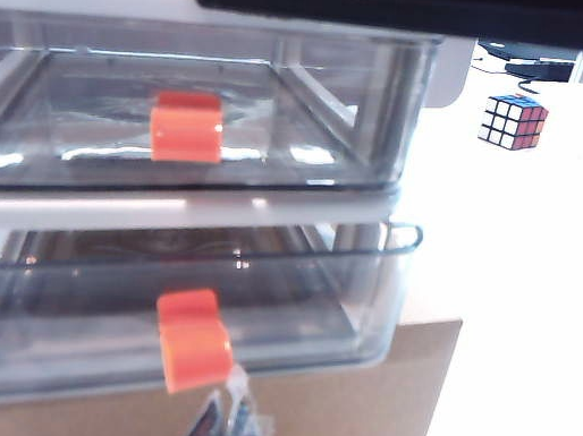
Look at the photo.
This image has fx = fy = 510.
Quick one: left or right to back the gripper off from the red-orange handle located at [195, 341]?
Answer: right
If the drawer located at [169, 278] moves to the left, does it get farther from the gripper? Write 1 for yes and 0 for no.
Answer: 1
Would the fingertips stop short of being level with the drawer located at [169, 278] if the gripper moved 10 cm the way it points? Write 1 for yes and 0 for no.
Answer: 0
